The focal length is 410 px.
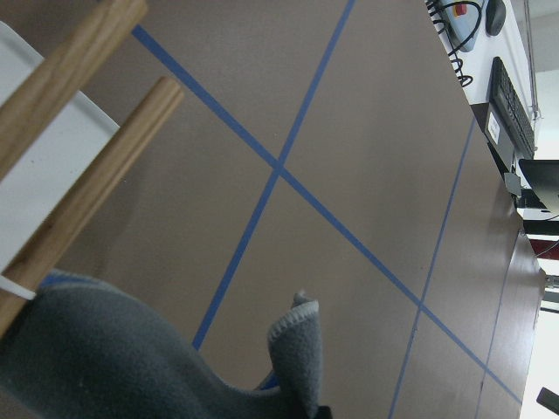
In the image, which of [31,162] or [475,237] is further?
[475,237]

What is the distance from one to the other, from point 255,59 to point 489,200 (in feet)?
2.338

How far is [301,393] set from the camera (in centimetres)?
15.0

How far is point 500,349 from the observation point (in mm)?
999

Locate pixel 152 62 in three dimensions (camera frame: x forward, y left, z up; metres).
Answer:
(0.314, 0.099, 0.116)

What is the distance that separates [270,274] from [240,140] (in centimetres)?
13.8

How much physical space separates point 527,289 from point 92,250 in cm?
123.3

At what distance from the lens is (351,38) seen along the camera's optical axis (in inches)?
19.71

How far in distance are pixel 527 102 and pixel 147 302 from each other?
156.5 centimetres

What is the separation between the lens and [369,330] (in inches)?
21.87

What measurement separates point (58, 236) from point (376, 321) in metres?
0.481

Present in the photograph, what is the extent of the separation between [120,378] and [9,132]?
0.096 meters

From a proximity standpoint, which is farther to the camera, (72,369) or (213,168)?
(213,168)

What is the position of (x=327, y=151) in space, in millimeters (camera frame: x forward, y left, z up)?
(475, -56, 71)

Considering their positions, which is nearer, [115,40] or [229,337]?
[115,40]

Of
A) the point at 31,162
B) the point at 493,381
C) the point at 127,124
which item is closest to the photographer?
the point at 127,124

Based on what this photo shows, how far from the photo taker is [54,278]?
6.89 inches

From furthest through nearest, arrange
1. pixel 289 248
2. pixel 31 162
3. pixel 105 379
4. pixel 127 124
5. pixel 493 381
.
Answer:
1. pixel 493 381
2. pixel 289 248
3. pixel 31 162
4. pixel 127 124
5. pixel 105 379

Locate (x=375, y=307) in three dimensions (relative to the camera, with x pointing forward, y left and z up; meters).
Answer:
(0.565, -0.132, -0.133)

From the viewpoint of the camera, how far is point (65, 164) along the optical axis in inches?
10.68

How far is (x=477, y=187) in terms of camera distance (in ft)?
2.752

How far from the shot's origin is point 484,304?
0.899 m

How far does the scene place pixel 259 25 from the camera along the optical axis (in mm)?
392
